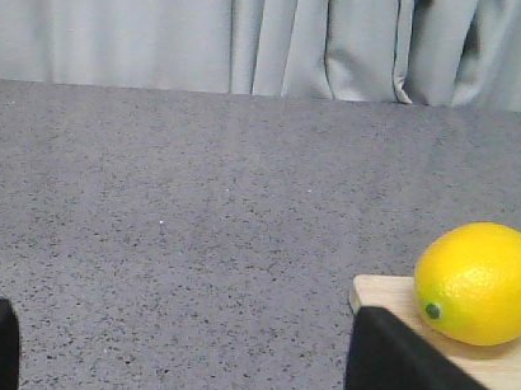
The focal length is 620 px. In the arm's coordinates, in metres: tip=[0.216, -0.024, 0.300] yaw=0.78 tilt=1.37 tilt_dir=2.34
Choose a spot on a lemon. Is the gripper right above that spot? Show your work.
Lemon: at (483, 278)
Going straight down, the gripper lands: below the image
Offset right in the image ≈ 0.168 m
Offset up in the image ≈ 0.171 m
Image right, in the arm's axes = (cos(yaw), sin(yaw)) = (cos(0.78), sin(0.78)) = (0.711, 0.703)
Image up, in the arm's axes = (-sin(yaw), cos(yaw)) = (-0.703, 0.711)
Move = offset right · image right + offset up · image up = 0.168 · (0.711, 0.703) + 0.171 · (-0.703, 0.711) = (-0.001, 0.240) m
Goal = tip + move = (0.216, -0.024) + (-0.001, 0.240) = (0.215, 0.216) m
Distance to move = √((-0.001)² + 0.240²) = 0.240 m
Lined up (within 0.02 m)? 0.240 ≥ 0.02, so no
